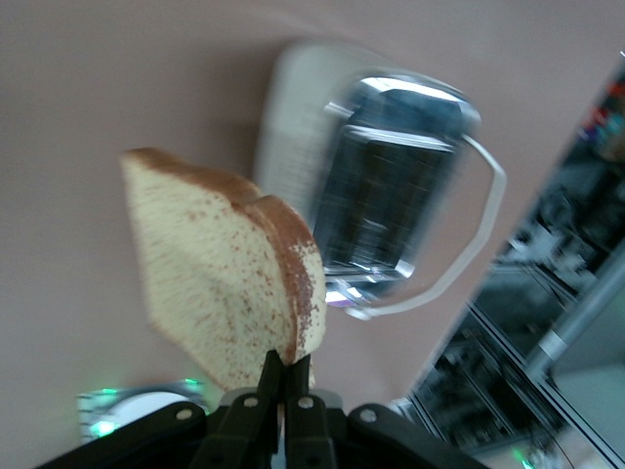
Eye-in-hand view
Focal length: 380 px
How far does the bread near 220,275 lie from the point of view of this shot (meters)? 0.155 meters
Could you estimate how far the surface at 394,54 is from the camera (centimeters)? 47.9 centimeters
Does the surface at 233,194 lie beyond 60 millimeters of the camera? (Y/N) Y
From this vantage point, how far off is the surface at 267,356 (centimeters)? 15.2 centimeters
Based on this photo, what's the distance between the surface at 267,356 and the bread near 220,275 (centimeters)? 3.8 centimeters
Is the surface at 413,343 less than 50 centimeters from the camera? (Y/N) N
